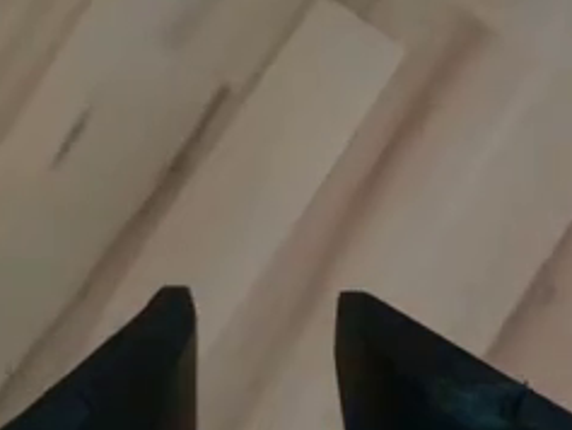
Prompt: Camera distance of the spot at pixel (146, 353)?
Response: Approximately 0.081 metres

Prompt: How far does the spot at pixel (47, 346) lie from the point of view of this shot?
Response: Approximately 0.303 metres

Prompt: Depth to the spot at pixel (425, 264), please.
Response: Approximately 0.318 metres

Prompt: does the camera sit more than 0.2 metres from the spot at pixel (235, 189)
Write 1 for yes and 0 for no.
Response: 1

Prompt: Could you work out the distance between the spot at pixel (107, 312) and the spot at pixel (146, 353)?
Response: Approximately 0.232 metres

